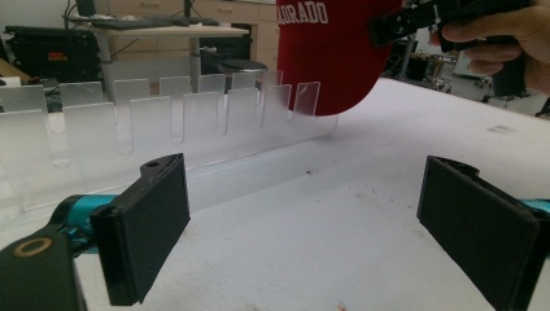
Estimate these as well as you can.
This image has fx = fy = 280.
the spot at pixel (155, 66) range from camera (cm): 188.9
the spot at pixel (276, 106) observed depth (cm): 27.8
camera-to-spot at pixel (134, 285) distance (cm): 6.5
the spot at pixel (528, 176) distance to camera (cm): 29.4
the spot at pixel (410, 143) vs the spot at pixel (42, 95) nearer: spot at pixel (42, 95)
